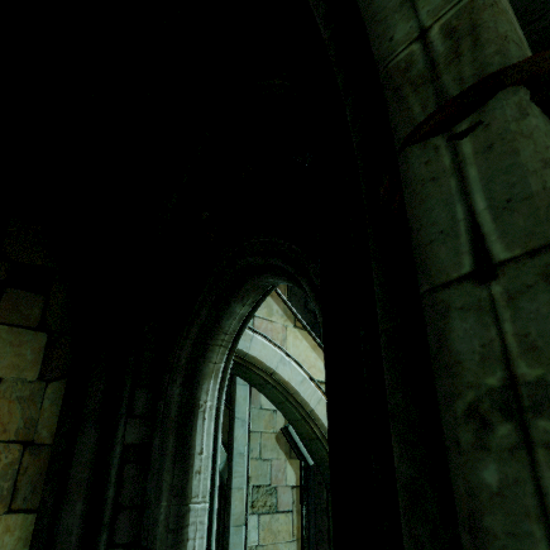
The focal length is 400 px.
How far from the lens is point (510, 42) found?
0.80m

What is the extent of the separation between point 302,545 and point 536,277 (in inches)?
486

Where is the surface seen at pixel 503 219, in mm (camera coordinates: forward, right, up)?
(676, 393, 93)

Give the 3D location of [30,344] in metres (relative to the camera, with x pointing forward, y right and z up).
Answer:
(5.36, -3.13, -0.91)

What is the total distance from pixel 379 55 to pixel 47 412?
567cm

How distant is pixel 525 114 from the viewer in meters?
0.71

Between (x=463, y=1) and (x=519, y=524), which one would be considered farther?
(x=463, y=1)

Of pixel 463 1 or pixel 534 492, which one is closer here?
pixel 534 492

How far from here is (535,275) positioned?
0.61 metres

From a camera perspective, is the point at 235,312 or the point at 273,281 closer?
the point at 273,281

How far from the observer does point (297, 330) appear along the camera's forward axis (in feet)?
24.7

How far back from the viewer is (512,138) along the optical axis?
71 centimetres

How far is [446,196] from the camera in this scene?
0.78m

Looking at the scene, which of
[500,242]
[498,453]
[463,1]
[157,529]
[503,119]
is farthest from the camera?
[157,529]

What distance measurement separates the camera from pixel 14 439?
16.0 feet

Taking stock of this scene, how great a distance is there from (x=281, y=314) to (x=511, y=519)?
6.88 metres

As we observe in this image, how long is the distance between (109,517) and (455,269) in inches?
207

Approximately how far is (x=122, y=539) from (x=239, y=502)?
19.7 feet

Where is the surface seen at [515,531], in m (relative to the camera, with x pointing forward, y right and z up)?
(0.53, 0.33, -0.35)

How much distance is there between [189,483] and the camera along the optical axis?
4.76 meters

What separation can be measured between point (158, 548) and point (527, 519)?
5.05 metres

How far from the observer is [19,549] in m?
4.53

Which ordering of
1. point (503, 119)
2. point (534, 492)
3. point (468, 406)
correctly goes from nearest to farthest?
1. point (534, 492)
2. point (468, 406)
3. point (503, 119)
